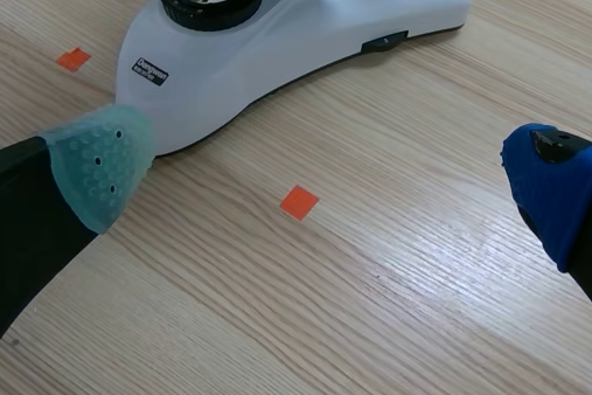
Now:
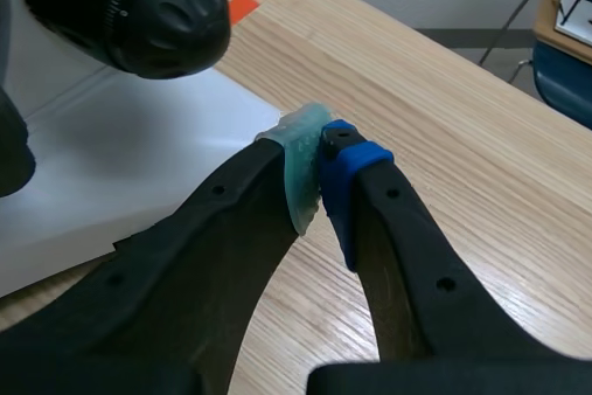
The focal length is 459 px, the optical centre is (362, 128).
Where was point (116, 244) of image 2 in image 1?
[364, 45]
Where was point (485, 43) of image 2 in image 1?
out of view
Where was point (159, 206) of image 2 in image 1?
[391, 17]
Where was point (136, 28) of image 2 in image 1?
out of view
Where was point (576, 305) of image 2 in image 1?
out of view
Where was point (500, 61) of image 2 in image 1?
out of view
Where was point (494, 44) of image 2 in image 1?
out of view
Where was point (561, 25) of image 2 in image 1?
out of view
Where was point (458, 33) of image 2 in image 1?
out of view
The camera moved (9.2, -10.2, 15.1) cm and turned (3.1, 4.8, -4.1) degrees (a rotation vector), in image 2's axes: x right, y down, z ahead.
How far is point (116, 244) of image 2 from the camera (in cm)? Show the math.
Same point in image 1: (364, 45)
Lens distortion: small
With the camera's turn undone = (364, 45) rotated by (-3.1, -4.8, 4.1) degrees = (331, 69)
Disparity in x = 331 − 116 = 215 px
Pixels from centre = 331 − 362 = -31 px
Depth = (focal length × move right − pixels from centre × move ahead) / disparity = (459 × 9.2 − (-31) × 15.1) / 215 = (4222.8 − (-468.1)) / 215 = 4690.9 / 215 = 21.8 cm
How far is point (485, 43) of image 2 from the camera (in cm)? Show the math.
Same point in image 1: out of view, so can't triangulate
Estimated depth ≈ 143.7 cm
